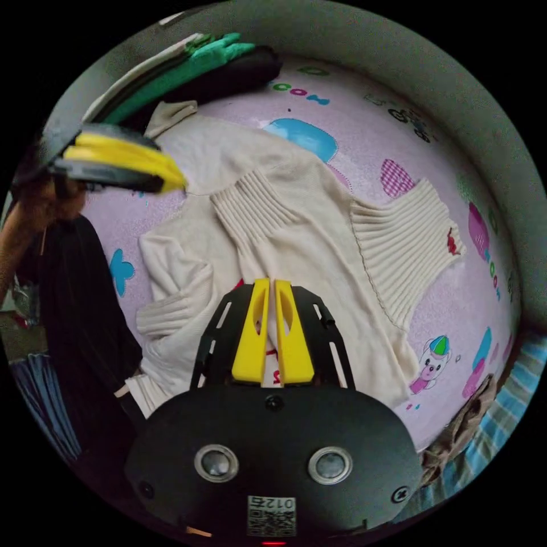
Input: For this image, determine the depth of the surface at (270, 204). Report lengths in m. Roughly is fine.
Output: 0.18 metres
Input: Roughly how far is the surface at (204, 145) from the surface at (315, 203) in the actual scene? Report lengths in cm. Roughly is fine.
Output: 21 centimetres
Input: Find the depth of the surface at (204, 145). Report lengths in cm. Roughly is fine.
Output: 20 centimetres
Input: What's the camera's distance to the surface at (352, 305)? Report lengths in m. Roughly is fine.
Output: 0.17 metres
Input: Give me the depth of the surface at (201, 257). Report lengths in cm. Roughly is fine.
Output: 18 centimetres
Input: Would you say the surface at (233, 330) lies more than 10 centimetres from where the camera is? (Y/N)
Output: N
